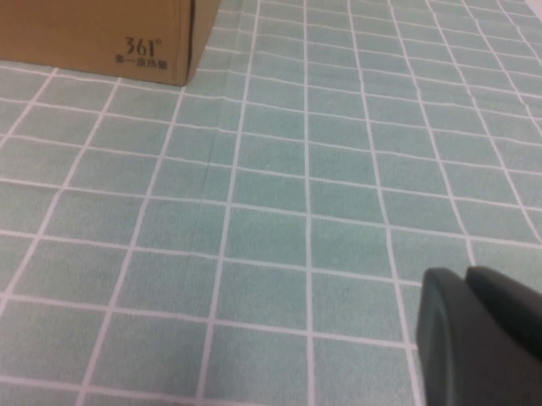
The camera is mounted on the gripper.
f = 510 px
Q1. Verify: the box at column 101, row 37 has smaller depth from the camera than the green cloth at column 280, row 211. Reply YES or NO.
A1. NO

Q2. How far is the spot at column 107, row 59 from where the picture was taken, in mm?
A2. about 377 millimeters

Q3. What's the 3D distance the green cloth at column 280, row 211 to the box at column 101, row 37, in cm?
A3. about 18.5 centimeters

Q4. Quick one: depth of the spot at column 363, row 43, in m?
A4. about 0.483 meters

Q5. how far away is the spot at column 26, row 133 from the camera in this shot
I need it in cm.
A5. about 32.8 centimeters

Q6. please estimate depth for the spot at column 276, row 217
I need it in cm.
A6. about 30.2 centimeters

